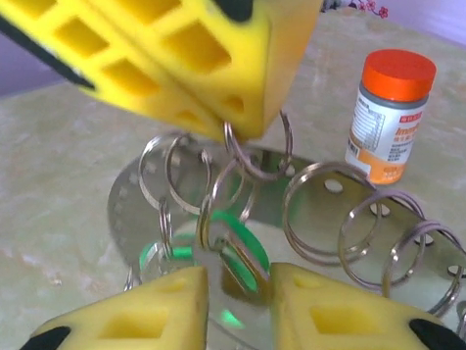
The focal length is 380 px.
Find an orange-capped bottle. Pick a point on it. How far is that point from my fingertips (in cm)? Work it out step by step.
Where the fingertips would meet: at (238, 283), depth: about 9.3 cm
Orange-capped bottle: at (397, 76), depth: about 27.4 cm
Forward = object depth - fingertip depth = 27.4 - 9.3 = 18.1 cm
Right of the fingertips: about 11.8 cm
Down from the fingertips: about -7.8 cm
Straight-line distance = sqrt(forward^2 + right^2 + down^2) = sqrt(18.1^2 + 11.8^2 + (-7.8)^2) = 23.0 cm
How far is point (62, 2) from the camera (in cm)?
6.0
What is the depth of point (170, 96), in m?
0.08
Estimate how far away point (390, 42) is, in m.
0.58
